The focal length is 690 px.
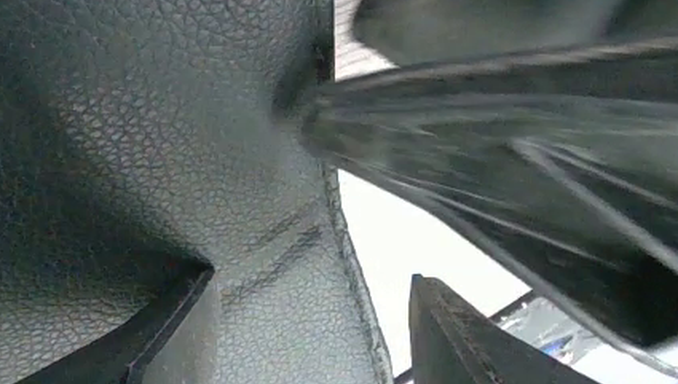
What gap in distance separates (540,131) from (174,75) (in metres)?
0.060

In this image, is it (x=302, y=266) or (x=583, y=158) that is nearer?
(x=583, y=158)

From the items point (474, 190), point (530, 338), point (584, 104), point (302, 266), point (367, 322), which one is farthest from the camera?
point (530, 338)

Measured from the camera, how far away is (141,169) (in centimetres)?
12.0

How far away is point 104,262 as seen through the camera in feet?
0.415

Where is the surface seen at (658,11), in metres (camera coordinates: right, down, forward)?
(0.062, -0.035, 0.135)

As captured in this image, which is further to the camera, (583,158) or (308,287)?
(308,287)

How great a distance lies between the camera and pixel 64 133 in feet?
0.357

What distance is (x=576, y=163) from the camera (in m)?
0.115

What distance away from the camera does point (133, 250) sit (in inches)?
5.07

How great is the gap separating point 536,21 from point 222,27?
2.55 inches

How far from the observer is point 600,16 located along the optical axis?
0.137 m

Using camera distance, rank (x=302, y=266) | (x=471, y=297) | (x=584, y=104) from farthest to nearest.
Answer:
1. (x=471, y=297)
2. (x=302, y=266)
3. (x=584, y=104)

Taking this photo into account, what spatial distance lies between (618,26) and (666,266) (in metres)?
0.048

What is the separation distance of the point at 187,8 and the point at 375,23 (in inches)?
1.92

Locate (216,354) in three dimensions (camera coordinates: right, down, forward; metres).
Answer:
(-0.026, 0.035, 0.145)

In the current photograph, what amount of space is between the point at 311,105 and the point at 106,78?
38 millimetres

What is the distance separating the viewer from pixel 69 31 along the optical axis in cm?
10.0

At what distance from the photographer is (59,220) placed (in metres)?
0.117

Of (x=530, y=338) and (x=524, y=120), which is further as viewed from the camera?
(x=530, y=338)

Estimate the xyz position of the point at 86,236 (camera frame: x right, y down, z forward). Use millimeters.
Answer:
(-45, 8, 122)

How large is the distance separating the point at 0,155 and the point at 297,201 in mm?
60

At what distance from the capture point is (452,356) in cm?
9.7
